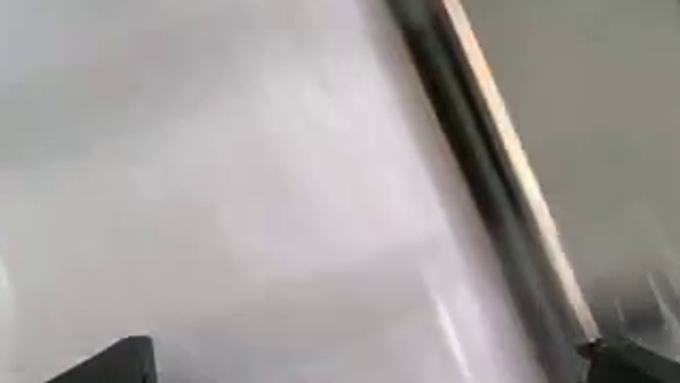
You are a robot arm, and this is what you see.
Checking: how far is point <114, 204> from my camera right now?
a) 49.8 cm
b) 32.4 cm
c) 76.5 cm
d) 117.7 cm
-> b
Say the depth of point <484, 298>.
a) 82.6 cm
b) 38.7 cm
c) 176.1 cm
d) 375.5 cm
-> b
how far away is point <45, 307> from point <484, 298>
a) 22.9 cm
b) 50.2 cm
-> a
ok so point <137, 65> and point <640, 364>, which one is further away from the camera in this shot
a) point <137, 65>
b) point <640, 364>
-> a
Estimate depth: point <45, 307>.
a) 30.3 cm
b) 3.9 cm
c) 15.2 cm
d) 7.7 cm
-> a
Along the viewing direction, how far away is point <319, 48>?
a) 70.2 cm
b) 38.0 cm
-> b
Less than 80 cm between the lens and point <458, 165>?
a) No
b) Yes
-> b
